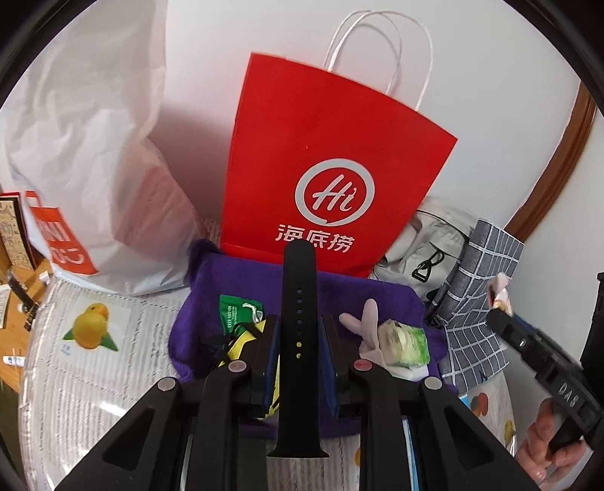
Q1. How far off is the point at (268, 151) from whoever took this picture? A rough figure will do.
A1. 20 centimeters.

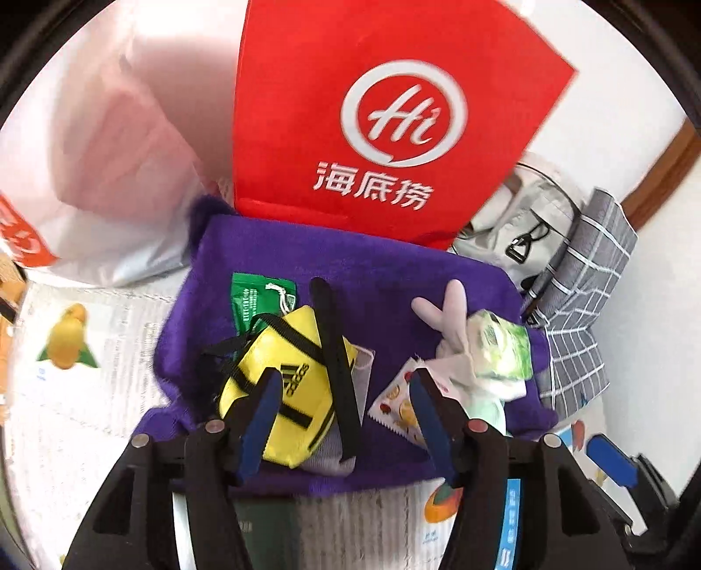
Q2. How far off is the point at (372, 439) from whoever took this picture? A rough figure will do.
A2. 19 centimeters.

